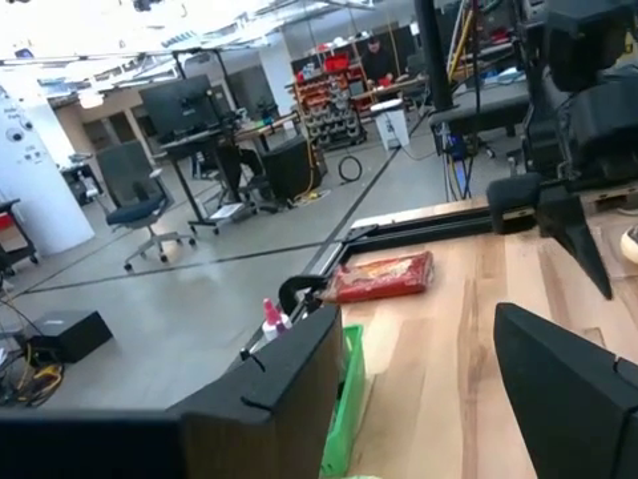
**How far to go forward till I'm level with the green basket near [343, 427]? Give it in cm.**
The green basket near [343, 427] lies ahead of the gripper tips, along the gripper axis, by 19.1 centimetres.

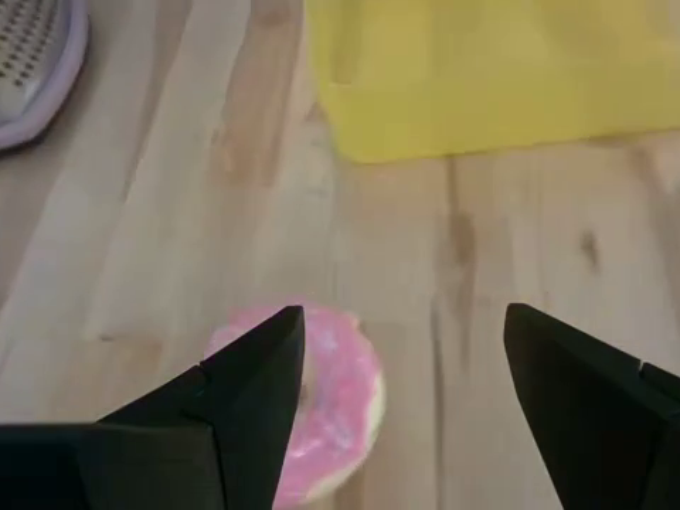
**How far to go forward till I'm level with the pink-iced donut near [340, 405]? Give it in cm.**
The pink-iced donut near [340, 405] lies ahead of the gripper tips, along the gripper axis, by 5.1 centimetres.

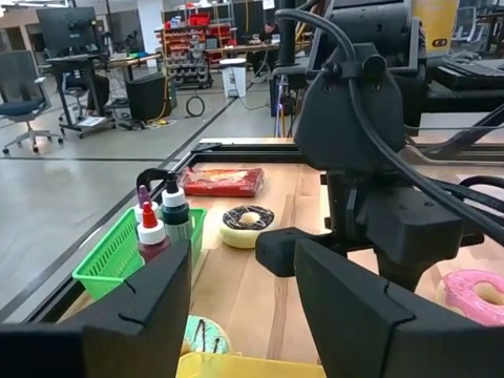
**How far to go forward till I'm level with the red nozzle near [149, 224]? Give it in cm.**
The red nozzle near [149, 224] lies ahead of the gripper tips, along the gripper axis, by 21.0 centimetres.

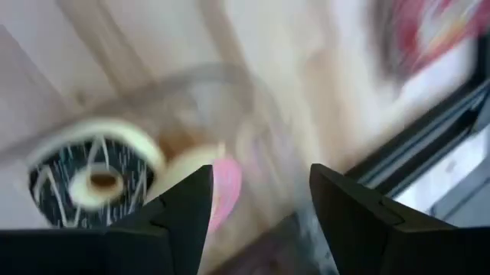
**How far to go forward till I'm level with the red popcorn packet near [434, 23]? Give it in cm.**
The red popcorn packet near [434, 23] lies ahead of the gripper tips, along the gripper axis, by 18.8 centimetres.

